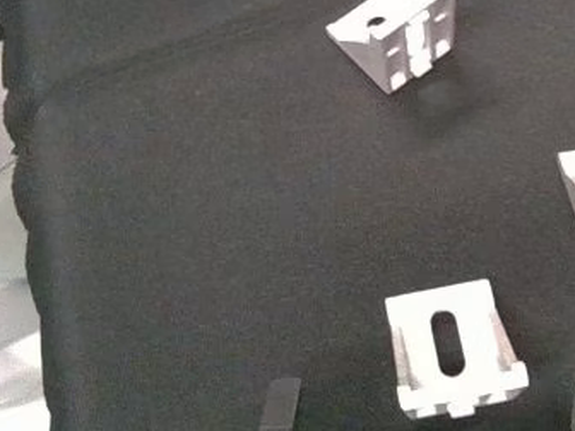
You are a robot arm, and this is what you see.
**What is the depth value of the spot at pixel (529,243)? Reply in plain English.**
Close to 22.7 cm.

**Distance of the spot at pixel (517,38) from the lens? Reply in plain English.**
It's 25.6 cm away.

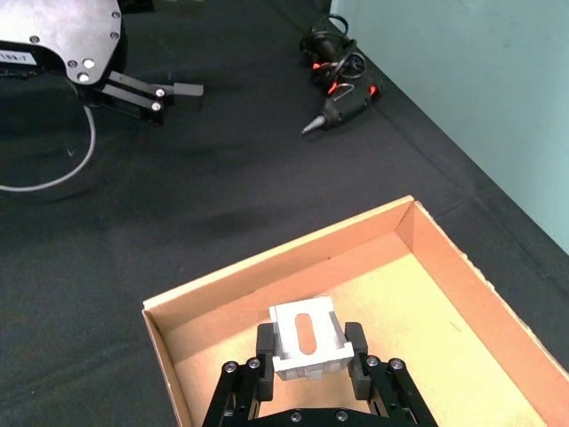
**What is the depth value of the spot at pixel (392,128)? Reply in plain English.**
Close to 37.5 cm.

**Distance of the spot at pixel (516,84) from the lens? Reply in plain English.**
It's 55.8 cm away.

